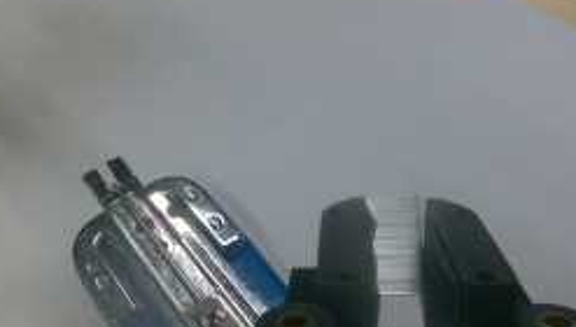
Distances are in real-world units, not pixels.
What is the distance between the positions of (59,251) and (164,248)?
0.213 feet

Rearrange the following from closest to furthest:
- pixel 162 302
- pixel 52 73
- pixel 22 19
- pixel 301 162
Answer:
pixel 162 302 → pixel 301 162 → pixel 52 73 → pixel 22 19

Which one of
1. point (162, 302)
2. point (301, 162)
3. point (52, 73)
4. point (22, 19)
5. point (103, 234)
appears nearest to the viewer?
point (162, 302)

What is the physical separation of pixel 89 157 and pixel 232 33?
0.104 meters

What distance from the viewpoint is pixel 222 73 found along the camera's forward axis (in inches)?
10.79

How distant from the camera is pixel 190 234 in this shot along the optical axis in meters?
0.183

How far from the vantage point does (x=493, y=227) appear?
191 mm

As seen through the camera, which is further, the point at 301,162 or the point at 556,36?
the point at 556,36

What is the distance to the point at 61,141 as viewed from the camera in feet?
0.843

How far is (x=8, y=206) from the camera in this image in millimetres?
235

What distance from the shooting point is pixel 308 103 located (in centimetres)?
25.1

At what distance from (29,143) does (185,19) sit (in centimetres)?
11.0

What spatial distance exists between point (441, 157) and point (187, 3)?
0.612 ft

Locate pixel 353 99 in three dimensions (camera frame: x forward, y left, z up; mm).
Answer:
(249, -32, 31)

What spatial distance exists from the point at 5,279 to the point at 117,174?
0.071 m

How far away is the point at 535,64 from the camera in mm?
248

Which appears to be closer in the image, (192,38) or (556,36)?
(556,36)

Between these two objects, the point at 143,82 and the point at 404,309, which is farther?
the point at 143,82

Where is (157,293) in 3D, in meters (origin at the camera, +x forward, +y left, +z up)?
(0.167, 0.042, -0.042)

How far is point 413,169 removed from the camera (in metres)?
0.216

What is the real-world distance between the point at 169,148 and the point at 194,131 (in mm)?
14

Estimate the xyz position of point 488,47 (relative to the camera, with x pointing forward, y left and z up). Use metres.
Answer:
(0.260, -0.105, 0.060)

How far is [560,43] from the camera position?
0.836 ft
